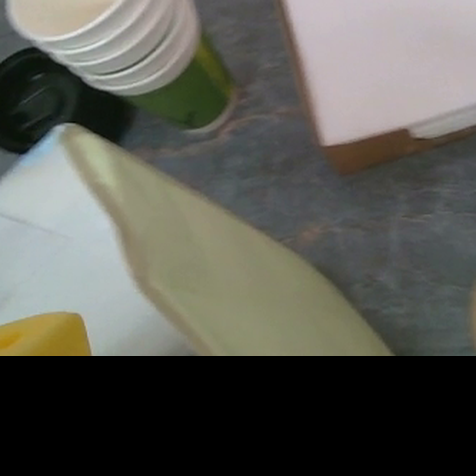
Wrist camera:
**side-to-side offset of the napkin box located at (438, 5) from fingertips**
3.2 inches right

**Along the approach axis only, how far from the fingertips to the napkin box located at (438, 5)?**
12.8 inches

